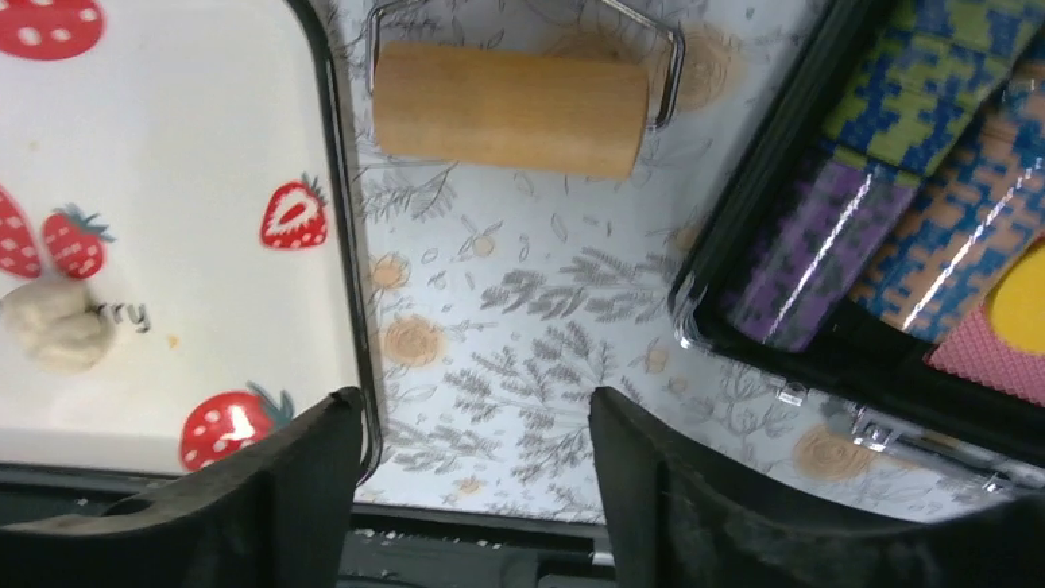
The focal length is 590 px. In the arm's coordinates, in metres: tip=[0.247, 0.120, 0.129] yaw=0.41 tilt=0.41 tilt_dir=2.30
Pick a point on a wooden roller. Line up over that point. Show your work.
Wooden roller: at (503, 108)
Going straight down, the gripper lands at: (516, 238)
Offset right in the image ≈ -0.003 m
Offset up in the image ≈ 0.058 m
Image right, in the arm's axes = (cos(yaw), sin(yaw)) = (cos(0.41), sin(0.41)) = (0.917, 0.399)
Image up, in the arm's axes = (-sin(yaw), cos(yaw)) = (-0.399, 0.917)
Move = offset right × image right + offset up × image up = -0.003 × (0.917, 0.399) + 0.058 × (-0.399, 0.917) = (-0.026, 0.052) m
New position = tip + move = (0.247, 0.120) + (-0.026, 0.052) = (0.221, 0.172) m
Length of the move = √((-0.026)² + 0.052²) = 0.058 m
Lined up before the move (within 0.02 m)? 0.058 ≥ 0.02, so no
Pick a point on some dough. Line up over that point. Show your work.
Dough: at (62, 333)
Going straight down, the gripper lands at: (516, 238)
Offset right in the image ≈ -0.219 m
Offset up in the image ≈ -0.048 m
Image right, in the arm's axes = (cos(yaw), sin(yaw)) = (cos(0.41), sin(0.41)) = (0.917, 0.399)
Image up, in the arm's axes = (-sin(yaw), cos(yaw)) = (-0.399, 0.917)
Move = offset right × image right + offset up × image up = -0.219 × (0.917, 0.399) + (-0.048) × (-0.399, 0.917) = (-0.182, -0.131) m
New position = tip + move = (0.247, 0.120) + (-0.182, -0.131) = (0.065, -0.011) m
Length of the move = √((-0.182)² + (-0.131)²) = 0.224 m
Lined up before the move (within 0.02 m)? 0.224 ≥ 0.02, so no
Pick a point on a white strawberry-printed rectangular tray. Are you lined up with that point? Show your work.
White strawberry-printed rectangular tray: at (122, 155)
Going straight down, the gripper lands at: (516, 238)
Offset right in the image ≈ -0.178 m
Offset up in the image ≈ 0.034 m
Image right, in the arm's axes = (cos(yaw), sin(yaw)) = (cos(0.41), sin(0.41)) = (0.917, 0.399)
Image up, in the arm's axes = (-sin(yaw), cos(yaw)) = (-0.399, 0.917)
Move = offset right × image right + offset up × image up = -0.178 × (0.917, 0.399) + 0.034 × (-0.399, 0.917) = (-0.177, -0.040) m
New position = tip + move = (0.247, 0.120) + (-0.177, -0.040) = (0.070, 0.080) m
Length of the move = √((-0.177)² + (-0.040)²) = 0.181 m
Lined up (within 0.02 m)? 0.181 ≥ 0.02, so no
